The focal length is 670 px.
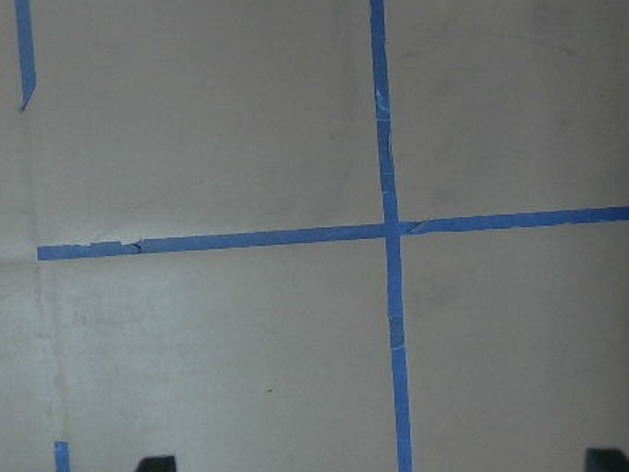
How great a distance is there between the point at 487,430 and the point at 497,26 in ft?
0.937

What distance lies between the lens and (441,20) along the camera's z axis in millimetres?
457

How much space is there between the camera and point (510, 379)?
478mm

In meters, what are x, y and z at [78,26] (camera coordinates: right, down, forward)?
(-0.163, -0.145, 0.463)

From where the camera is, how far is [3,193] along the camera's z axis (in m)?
0.474

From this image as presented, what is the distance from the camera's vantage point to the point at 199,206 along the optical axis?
0.472 meters

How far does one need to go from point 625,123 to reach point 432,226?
0.152 m

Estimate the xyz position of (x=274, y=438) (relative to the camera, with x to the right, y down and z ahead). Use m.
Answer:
(-0.029, 0.146, 0.485)

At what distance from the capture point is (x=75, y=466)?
49.0 cm

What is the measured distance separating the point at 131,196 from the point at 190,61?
0.103 meters

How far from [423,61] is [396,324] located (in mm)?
185

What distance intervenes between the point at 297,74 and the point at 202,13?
77 millimetres

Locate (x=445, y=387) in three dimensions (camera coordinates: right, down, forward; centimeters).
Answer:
(9.4, 10.9, 47.9)

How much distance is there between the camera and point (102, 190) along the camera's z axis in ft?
1.551

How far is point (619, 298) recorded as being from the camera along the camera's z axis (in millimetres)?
471

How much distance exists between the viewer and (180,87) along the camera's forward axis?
1.527 feet

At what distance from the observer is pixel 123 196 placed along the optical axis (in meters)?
0.473

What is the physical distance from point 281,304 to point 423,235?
0.368ft
